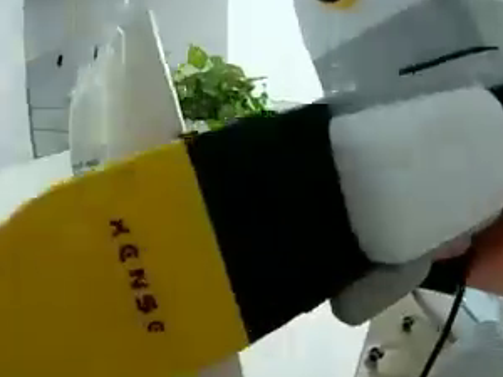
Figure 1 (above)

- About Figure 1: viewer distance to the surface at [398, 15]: 8.3 cm.
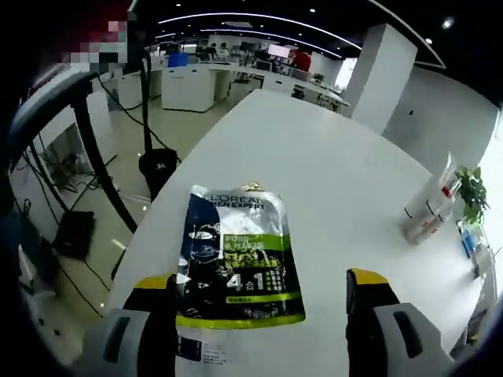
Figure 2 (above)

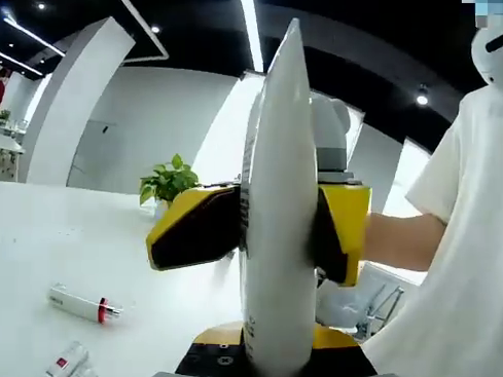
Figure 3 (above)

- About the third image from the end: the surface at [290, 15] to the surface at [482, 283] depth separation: 222.0 cm.
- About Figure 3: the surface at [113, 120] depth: 273.3 cm.
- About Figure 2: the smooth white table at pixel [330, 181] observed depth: 28.2 cm.
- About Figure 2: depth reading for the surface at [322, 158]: 33.5 cm.
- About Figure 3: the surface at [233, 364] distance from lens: 5.8 cm.
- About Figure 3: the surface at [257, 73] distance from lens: 277.2 cm.
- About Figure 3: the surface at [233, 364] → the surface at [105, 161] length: 341.4 cm.
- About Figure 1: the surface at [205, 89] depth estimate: 106.0 cm.
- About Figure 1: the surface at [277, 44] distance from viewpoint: 242.5 cm.
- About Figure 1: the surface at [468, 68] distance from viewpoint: 7.2 cm.
